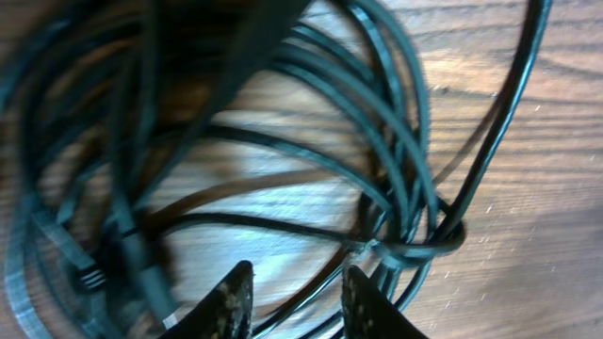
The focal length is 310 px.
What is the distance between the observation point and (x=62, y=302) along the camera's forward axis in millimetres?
118

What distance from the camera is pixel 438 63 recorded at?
9.9 centimetres

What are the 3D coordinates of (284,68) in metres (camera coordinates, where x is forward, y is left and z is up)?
(0.090, 0.005, 0.030)

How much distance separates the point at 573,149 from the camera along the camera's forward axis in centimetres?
13.0

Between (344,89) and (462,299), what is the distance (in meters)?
0.148

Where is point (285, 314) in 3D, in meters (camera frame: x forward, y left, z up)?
(0.148, 0.009, -0.070)

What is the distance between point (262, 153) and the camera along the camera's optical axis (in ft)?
0.342

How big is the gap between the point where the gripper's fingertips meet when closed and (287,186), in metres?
0.033

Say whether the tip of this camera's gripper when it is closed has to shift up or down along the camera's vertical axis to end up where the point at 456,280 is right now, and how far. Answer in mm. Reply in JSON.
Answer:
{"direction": "down", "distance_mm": 25}

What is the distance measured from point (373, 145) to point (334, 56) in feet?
0.110

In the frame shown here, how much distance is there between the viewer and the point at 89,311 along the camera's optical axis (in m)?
0.120

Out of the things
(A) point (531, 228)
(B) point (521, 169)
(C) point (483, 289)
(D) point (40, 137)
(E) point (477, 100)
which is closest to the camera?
(D) point (40, 137)

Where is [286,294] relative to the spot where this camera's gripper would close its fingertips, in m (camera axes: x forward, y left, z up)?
(0.048, 0.006, -0.024)

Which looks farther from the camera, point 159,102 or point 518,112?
point 518,112

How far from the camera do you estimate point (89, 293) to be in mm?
115

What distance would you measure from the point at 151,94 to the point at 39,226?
0.062 m

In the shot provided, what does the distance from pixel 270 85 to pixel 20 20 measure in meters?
0.064

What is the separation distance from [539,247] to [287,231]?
0.139 meters

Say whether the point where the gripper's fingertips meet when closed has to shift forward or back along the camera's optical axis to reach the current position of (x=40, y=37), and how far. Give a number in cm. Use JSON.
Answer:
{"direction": "back", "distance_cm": 1.7}

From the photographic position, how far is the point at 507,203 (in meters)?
0.140

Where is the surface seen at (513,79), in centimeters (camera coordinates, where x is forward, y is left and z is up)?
(10.7, -7.5, 3.2)

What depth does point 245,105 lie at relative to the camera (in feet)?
0.312

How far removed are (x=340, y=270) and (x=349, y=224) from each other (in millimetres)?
27

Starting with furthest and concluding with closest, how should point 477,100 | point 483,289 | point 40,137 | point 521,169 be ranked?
point 483,289, point 521,169, point 477,100, point 40,137

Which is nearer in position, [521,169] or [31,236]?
[31,236]

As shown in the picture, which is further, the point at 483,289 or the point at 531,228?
the point at 483,289

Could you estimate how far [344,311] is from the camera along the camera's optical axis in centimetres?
9.0
